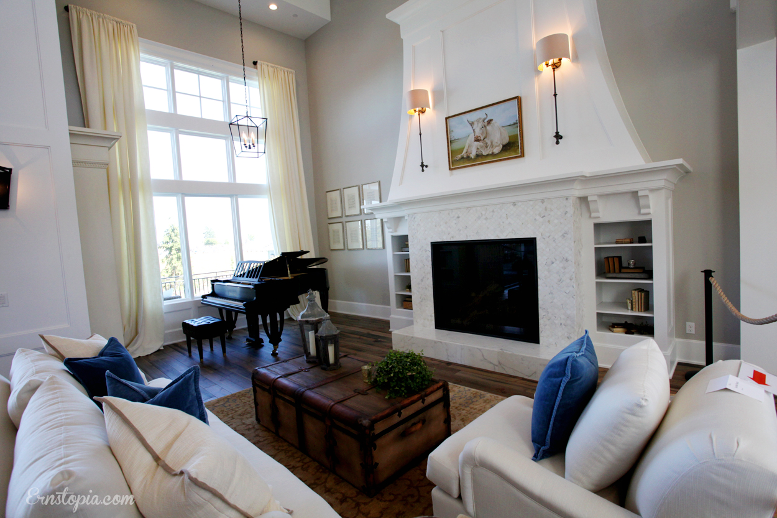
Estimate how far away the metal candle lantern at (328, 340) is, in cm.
263.9
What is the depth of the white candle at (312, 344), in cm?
282.5
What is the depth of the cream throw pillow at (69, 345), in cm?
206.6
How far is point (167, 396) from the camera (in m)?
1.439
